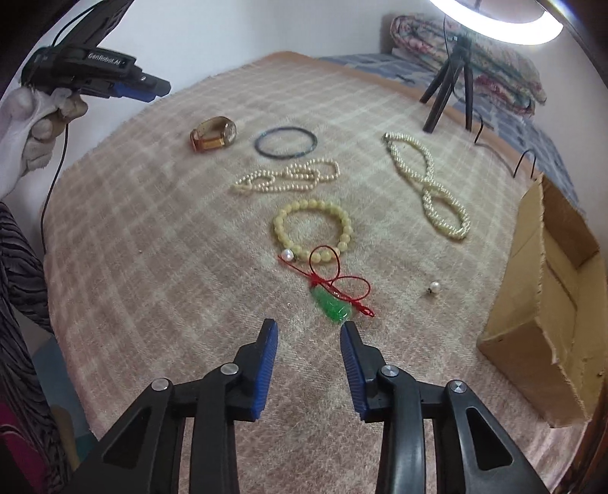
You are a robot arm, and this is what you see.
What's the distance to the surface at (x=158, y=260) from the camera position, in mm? Around 169 mm.
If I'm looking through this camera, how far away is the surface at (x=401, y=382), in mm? It's 65 mm away.
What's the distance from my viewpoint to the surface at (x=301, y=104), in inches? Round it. I'd say 12 in.
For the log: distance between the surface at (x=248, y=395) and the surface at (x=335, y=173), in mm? Straight line: 204 mm.
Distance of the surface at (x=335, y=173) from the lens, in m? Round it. Roughly 0.22 m.
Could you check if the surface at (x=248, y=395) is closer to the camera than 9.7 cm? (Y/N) Y
